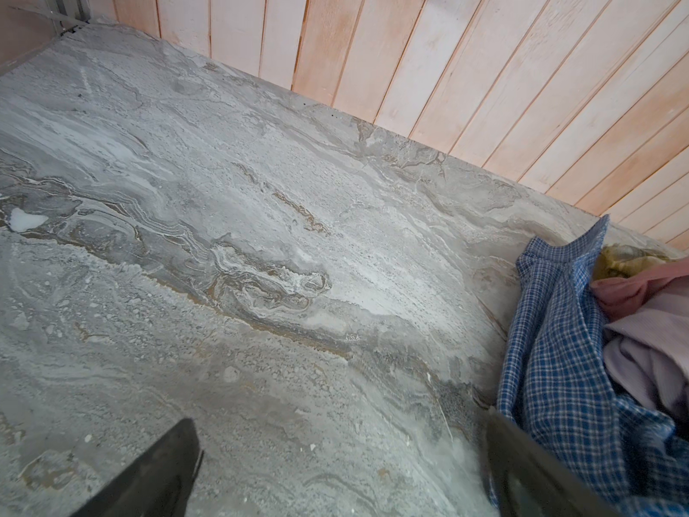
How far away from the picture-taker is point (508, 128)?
0.455m

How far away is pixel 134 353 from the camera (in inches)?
7.06

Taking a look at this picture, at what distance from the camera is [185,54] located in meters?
0.377

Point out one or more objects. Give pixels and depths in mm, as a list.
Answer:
- bare marble-grey tabletop (249, 268): 238 mm

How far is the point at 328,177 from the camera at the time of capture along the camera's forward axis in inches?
13.26

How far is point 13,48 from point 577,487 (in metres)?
0.498

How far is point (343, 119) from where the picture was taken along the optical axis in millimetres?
419

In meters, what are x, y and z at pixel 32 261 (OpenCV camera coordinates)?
(-0.207, 0.002, 0.189)

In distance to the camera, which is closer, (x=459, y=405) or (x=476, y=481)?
(x=476, y=481)

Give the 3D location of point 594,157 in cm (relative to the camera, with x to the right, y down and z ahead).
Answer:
(40.7, -15.3, 48.1)

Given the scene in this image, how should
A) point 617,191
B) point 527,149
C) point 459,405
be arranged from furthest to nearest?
point 617,191 > point 527,149 > point 459,405

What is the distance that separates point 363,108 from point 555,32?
0.824ft

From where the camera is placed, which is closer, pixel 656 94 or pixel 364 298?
pixel 364 298

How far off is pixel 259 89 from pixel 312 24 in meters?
0.101

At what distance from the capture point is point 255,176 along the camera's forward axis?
11.74 inches

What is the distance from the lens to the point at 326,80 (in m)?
0.418

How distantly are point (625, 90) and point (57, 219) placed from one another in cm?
66.1

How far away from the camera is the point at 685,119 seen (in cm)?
43.4
